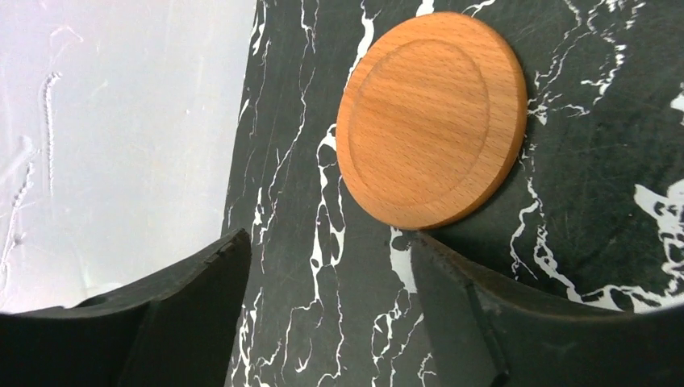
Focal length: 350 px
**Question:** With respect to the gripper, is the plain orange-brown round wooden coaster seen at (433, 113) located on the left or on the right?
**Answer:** right

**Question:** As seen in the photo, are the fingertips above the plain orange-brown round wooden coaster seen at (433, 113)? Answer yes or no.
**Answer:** no

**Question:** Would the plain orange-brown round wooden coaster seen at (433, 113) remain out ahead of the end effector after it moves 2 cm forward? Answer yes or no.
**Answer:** yes

